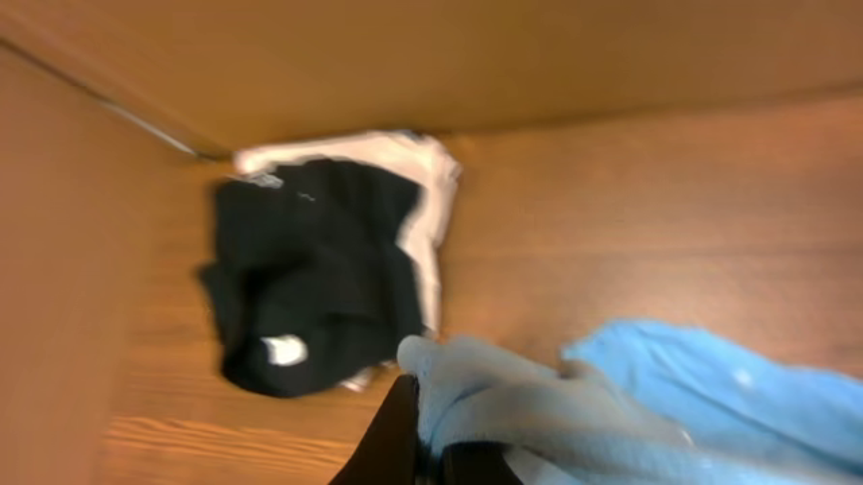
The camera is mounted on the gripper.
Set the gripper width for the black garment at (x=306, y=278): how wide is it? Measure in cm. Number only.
20.9
